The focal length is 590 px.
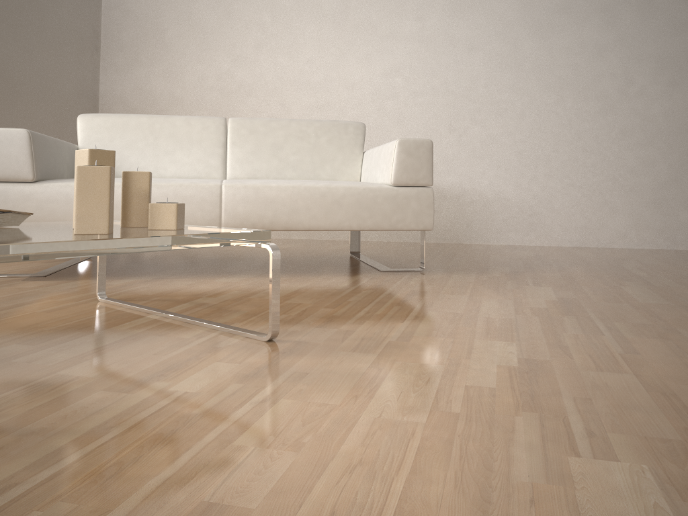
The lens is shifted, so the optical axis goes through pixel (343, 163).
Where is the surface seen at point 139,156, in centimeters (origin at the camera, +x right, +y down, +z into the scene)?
(-100, -3, 289)

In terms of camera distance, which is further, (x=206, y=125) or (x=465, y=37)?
(x=465, y=37)

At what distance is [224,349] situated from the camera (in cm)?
126

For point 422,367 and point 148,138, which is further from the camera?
point 148,138

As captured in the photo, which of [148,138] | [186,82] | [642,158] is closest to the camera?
[148,138]

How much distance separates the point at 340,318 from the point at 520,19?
10.5 feet

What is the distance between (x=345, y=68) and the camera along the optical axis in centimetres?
447

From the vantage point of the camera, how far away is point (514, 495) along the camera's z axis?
2.14 feet

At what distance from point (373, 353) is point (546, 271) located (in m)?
1.66

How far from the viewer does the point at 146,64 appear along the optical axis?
4930 millimetres

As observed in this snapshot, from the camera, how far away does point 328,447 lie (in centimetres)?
77

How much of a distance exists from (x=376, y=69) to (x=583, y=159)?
159 centimetres

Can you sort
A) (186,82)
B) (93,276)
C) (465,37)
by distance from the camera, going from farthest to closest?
(186,82), (465,37), (93,276)

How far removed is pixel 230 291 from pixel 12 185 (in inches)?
37.5

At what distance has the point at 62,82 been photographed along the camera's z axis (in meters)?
4.61

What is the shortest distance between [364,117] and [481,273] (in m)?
2.07

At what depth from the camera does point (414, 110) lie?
432 cm

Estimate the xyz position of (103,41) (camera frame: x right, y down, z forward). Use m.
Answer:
(-2.07, -1.05, 5.06)

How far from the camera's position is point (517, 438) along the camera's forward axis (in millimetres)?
806

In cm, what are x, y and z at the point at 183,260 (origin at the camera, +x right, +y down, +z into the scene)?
(-81, 49, 298)

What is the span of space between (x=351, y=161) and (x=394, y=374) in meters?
2.02

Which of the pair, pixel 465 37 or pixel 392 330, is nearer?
pixel 392 330

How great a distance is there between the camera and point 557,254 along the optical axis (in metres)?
3.45
